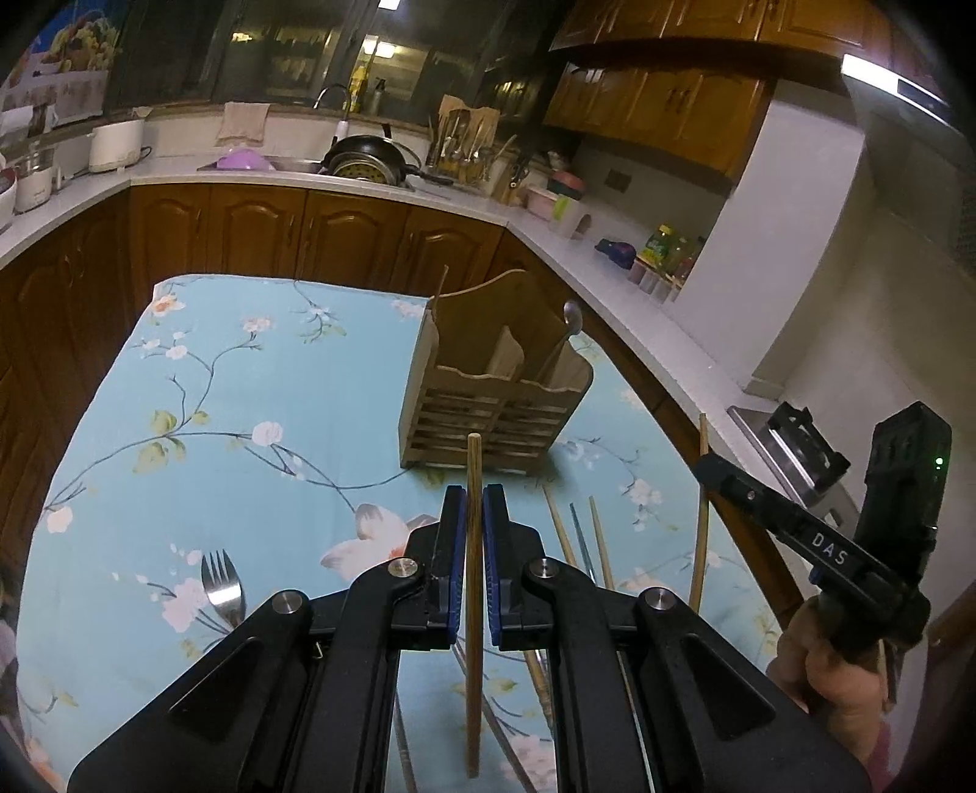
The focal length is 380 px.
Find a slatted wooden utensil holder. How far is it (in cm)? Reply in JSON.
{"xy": [489, 337], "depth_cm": 34.4}
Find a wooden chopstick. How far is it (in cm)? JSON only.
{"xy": [476, 698], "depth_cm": 10.7}
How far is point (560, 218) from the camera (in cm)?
131.7
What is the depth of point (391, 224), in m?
1.178
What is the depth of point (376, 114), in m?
1.321
